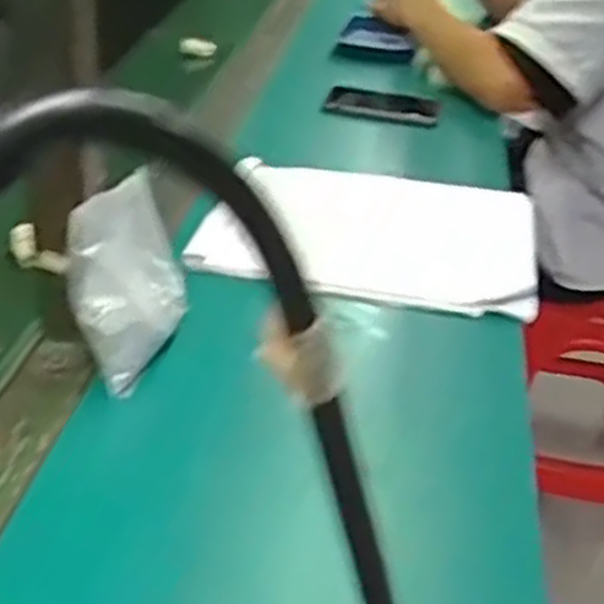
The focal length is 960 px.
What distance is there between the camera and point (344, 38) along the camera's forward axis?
1.341 m

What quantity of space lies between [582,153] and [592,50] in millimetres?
144

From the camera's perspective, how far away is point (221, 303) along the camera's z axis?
0.761m

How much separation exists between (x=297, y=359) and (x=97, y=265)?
0.519 metres

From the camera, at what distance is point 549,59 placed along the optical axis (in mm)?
1136

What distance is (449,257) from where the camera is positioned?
0.998 meters

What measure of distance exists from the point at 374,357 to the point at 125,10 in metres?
1.150

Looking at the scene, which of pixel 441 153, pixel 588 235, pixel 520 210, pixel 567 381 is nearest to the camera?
pixel 520 210

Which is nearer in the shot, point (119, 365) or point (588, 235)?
point (119, 365)

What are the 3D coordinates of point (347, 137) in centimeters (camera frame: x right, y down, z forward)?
(5.6, -20.3, 117.5)

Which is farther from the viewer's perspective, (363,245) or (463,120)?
(463,120)

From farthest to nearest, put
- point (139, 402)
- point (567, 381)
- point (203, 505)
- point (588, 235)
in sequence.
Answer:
point (567, 381)
point (588, 235)
point (139, 402)
point (203, 505)

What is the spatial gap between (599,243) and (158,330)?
0.852 meters

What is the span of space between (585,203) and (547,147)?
96 mm

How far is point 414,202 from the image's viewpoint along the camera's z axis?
0.967m

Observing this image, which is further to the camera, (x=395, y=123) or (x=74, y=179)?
(x=395, y=123)

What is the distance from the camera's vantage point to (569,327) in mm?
1434

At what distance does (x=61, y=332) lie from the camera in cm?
69.0

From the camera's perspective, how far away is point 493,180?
1.153 m

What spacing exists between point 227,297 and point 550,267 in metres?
0.779

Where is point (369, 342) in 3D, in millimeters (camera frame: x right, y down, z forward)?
(52, 31, 732)

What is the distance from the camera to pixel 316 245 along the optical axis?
1019mm

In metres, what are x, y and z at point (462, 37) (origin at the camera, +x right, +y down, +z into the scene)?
(0.200, -0.330, 1.177)
